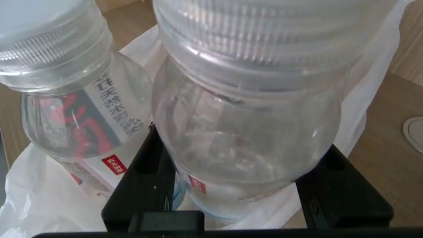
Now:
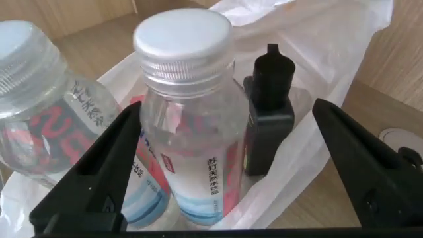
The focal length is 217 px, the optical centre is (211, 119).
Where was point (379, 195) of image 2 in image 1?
on the gripper
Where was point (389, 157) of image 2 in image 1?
on the gripper
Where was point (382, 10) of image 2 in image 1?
out of view
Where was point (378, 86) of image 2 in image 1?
[401, 72]
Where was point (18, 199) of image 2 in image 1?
[23, 184]
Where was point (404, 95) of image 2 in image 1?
out of view
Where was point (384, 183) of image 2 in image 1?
on the gripper
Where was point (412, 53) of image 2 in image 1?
out of view
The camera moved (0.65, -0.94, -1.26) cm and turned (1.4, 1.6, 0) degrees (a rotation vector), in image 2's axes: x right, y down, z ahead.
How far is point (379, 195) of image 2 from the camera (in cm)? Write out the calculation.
In image 1: it moves with the camera, so can't triangulate
Depth by eye ≈ 7.3 cm
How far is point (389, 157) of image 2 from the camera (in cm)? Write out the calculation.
In image 1: it moves with the camera, so can't triangulate
Depth by eye ≈ 7.7 cm
